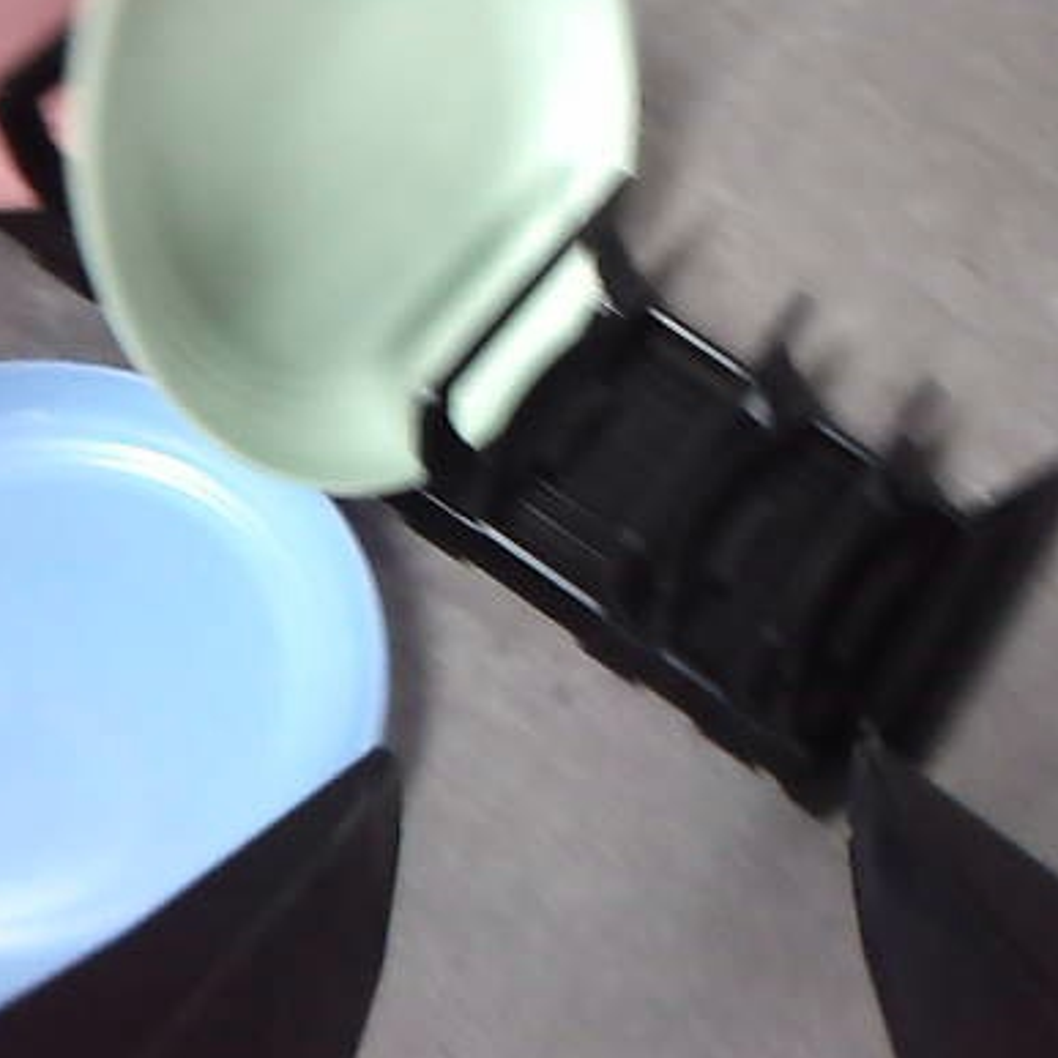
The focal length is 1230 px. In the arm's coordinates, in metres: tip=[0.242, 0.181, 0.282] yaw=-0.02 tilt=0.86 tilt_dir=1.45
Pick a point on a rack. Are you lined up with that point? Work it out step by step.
Rack: at (766, 550)
Spot straight below the gripper: (503, 1018)
Error right in the picture ≈ 0.079 m
Error up in the picture ≈ 0.145 m
Picture right, in the arm's axes = (cos(yaw), sin(yaw)) = (cos(-0.02), sin(-0.02)) = (1.000, -0.020)
Picture up, in the arm's axes = (-sin(yaw), cos(yaw)) = (0.020, 1.000)
Move = error right × picture right + error up × picture up = 0.079 × (1.000, -0.020) + 0.145 × (0.020, 1.000) = (0.082, 0.143) m
Target = tip + move = (0.242, 0.181) + (0.082, 0.143) = (0.324, 0.324) m
Distance to move = √(0.082² + 0.143²) = 0.165 m
Lined up (within 0.02 m)? 0.165 ≥ 0.02, so no
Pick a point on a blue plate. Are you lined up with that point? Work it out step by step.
Blue plate: at (31, 690)
Spot straight below the gripper: (503, 1018)
Error right in the picture ≈ -0.143 m
Error up in the picture ≈ 0.085 m
Picture right, in the arm's axes = (cos(yaw), sin(yaw)) = (cos(-0.02), sin(-0.02)) = (1.000, -0.020)
Picture up, in the arm's axes = (-sin(yaw), cos(yaw)) = (0.020, 1.000)
Move = error right × picture right + error up × picture up = -0.143 × (1.000, -0.020) + 0.085 × (0.020, 1.000) = (-0.141, 0.088) m
Target = tip + move = (0.242, 0.181) + (-0.141, 0.088) = (0.101, 0.269) m
Distance to move = √((-0.141)² + 0.088²) = 0.166 m
Lined up (within 0.02 m)? 0.166 ≥ 0.02, so no
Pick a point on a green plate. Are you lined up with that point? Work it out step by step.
Green plate: at (359, 113)
Spot straight below the gripper: (503, 1018)
Error right in the picture ≈ -0.060 m
Error up in the picture ≈ 0.238 m
Picture right, in the arm's axes = (cos(yaw), sin(yaw)) = (cos(-0.02), sin(-0.02)) = (1.000, -0.020)
Picture up, in the arm's axes = (-sin(yaw), cos(yaw)) = (0.020, 1.000)
Move = error right × picture right + error up × picture up = -0.060 × (1.000, -0.020) + 0.238 × (0.020, 1.000) = (-0.055, 0.239) m
Target = tip + move = (0.242, 0.181) + (-0.055, 0.239) = (0.187, 0.420) m
Distance to move = √((-0.055)² + 0.239²) = 0.245 m
Lined up (within 0.02 m)? 0.245 ≥ 0.02, so no
